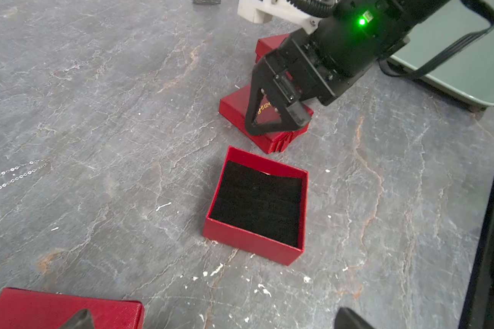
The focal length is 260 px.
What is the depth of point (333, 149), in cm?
31.7
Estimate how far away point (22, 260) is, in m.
0.200
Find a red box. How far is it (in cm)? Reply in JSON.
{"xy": [219, 231], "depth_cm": 22.0}
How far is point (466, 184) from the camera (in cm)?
31.4
